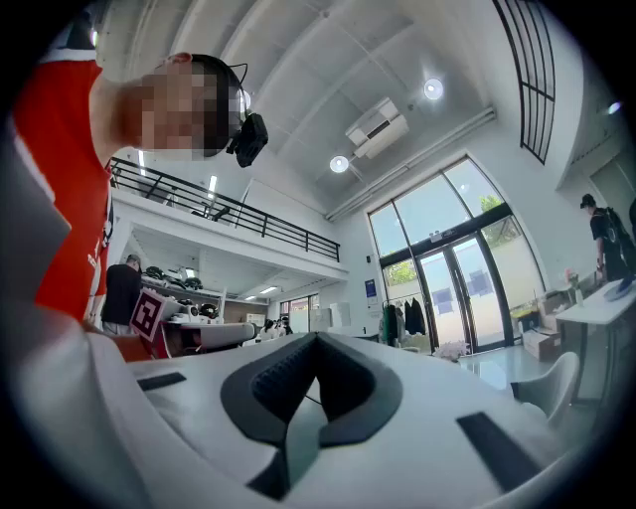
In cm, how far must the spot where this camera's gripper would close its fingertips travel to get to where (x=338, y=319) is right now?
396.4

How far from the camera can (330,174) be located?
14.637 ft

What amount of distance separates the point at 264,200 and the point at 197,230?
74.57 inches

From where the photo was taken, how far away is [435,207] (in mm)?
2968

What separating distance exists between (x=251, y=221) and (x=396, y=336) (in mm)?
3847

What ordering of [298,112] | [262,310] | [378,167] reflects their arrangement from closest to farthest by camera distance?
[298,112]
[378,167]
[262,310]

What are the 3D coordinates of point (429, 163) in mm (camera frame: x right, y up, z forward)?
(2762, 2208, 2900)

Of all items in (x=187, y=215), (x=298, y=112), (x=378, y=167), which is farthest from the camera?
(x=378, y=167)

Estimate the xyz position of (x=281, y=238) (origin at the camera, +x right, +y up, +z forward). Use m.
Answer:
(-0.877, 0.333, 3.472)

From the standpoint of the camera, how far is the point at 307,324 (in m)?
5.015

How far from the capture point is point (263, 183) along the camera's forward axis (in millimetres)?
3796

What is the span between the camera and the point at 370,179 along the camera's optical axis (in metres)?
4.096

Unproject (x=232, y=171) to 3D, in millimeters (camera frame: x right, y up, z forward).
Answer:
(-2668, 2484, 3907)

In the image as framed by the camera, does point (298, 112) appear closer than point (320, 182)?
Yes

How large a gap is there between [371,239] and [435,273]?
182.2cm

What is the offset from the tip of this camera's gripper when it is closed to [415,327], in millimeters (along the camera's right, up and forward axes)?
(1875, -1400, 2303)

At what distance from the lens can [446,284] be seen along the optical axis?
249.1 centimetres

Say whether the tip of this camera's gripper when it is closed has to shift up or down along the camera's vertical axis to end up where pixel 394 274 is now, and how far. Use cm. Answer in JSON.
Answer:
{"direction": "down", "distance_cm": 50.7}

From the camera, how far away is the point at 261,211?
10.647ft

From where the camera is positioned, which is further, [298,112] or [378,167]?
[378,167]

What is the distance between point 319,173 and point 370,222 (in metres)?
2.205

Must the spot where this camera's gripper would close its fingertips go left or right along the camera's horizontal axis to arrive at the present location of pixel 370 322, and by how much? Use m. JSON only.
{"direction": "right", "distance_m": 1.213}

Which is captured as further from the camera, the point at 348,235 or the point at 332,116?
the point at 348,235

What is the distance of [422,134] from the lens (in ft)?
9.596

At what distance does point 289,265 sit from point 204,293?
1.681 meters

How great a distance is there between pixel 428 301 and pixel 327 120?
4.842 m

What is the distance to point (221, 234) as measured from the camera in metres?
2.362
